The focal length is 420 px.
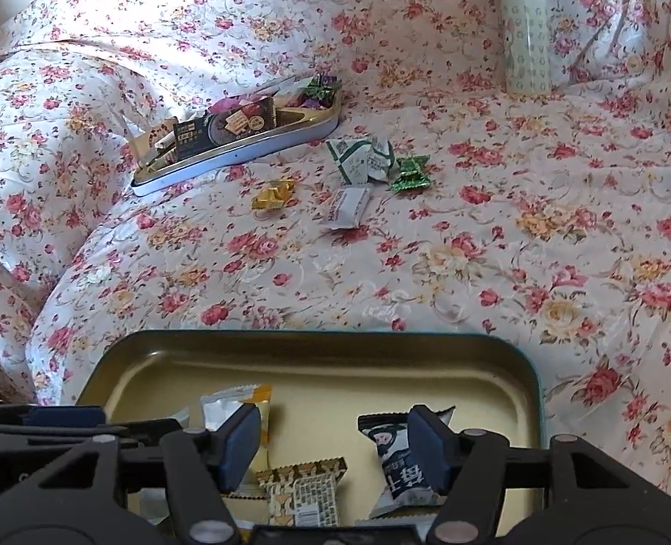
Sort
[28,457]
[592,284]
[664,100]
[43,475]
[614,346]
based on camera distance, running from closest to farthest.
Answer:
[43,475], [28,457], [614,346], [592,284], [664,100]

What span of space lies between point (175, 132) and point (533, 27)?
47.8cm

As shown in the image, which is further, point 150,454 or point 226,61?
point 226,61

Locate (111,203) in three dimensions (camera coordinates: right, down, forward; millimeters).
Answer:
(-356, -117, 592)

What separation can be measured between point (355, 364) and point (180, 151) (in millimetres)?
385

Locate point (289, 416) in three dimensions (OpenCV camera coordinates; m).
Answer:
(-0.028, 0.088, 0.244)

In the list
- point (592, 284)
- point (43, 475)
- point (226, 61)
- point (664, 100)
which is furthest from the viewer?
point (226, 61)

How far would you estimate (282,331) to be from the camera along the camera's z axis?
0.847 ft

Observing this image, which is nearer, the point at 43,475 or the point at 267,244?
the point at 43,475

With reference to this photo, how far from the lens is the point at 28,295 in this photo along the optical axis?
0.439 meters

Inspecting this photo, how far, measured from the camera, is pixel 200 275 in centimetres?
35.3

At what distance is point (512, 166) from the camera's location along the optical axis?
0.347 meters

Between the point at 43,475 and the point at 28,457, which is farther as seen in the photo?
the point at 28,457

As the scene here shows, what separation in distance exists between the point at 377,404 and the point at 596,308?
147mm

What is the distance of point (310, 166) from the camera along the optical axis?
44.5 cm

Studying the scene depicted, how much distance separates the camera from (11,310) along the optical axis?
0.401 meters

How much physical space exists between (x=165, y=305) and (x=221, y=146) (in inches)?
9.29

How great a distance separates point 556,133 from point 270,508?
41.7cm

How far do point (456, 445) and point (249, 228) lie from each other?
0.325 meters

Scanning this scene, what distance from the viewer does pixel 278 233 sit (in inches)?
14.29

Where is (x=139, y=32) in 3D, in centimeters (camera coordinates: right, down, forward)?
(-30.5, -38.6, 52.5)

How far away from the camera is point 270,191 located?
0.393 meters

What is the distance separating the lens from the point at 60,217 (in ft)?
1.556
